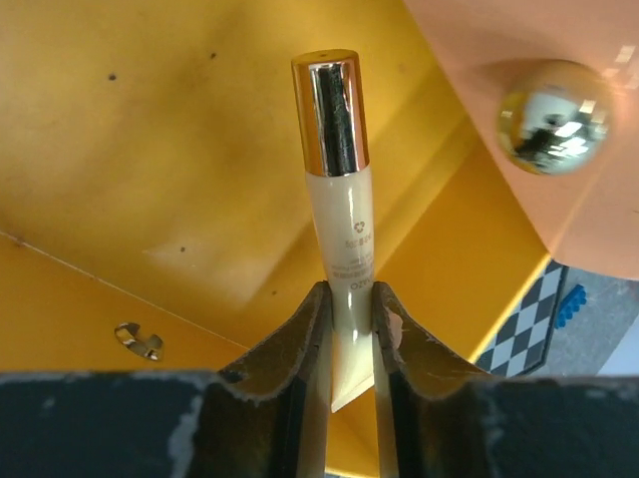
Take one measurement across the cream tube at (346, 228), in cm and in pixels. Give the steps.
True size: about 1.6 cm
Edge pixels: (316, 232), (373, 225)
Size in the image = sqrt((373 - 316)^2 + (232 - 225)^2) = 57 px
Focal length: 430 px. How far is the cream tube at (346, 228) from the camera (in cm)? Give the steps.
Depth = focal length * true size / size in the image = 430 * 1.6 / 57 = 12.1 cm
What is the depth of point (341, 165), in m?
0.107
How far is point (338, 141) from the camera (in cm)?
10.4
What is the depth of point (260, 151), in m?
0.172
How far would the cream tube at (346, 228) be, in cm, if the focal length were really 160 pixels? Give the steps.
Depth = focal length * true size / size in the image = 160 * 1.6 / 57 = 4.5 cm
